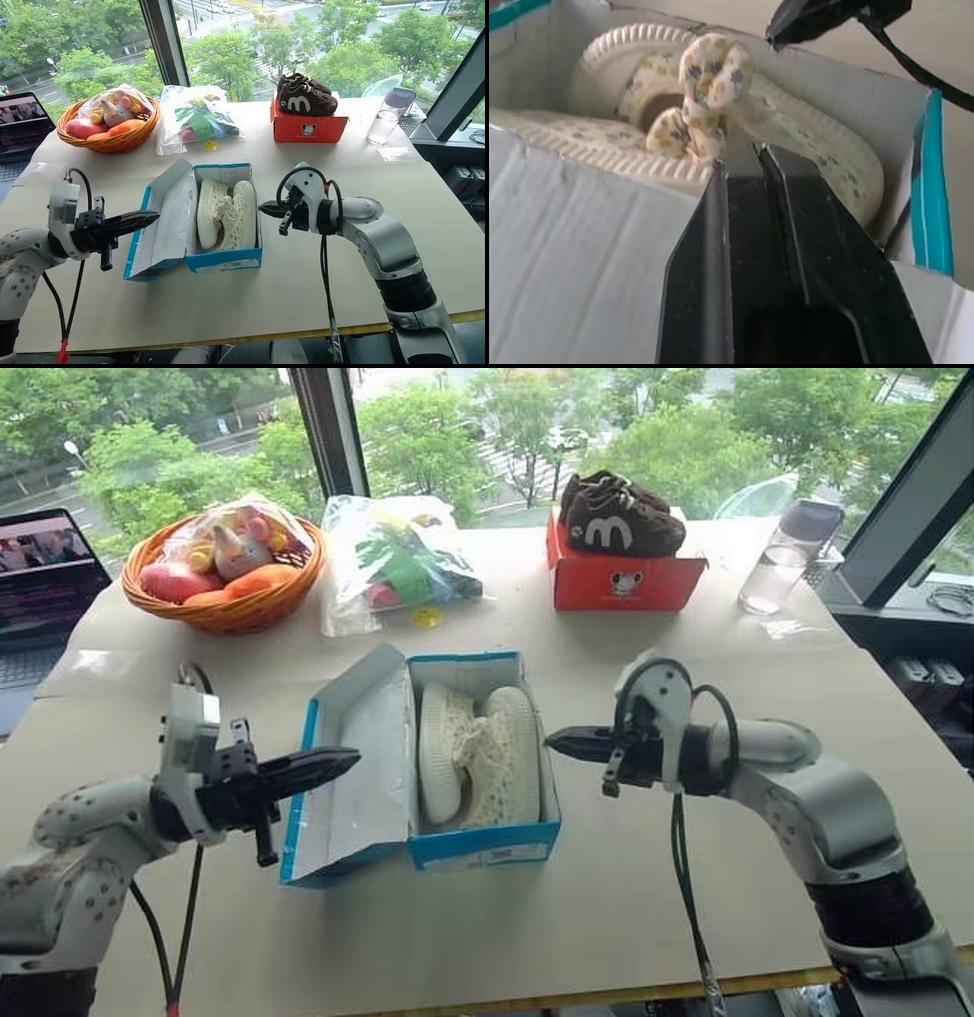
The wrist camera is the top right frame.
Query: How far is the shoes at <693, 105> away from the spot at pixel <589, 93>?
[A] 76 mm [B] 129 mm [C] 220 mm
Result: [A]
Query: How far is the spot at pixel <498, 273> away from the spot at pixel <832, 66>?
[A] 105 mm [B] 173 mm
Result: [B]
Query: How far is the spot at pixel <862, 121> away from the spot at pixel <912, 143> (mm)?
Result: 25 mm
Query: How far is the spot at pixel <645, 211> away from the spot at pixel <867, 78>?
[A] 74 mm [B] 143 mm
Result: [B]
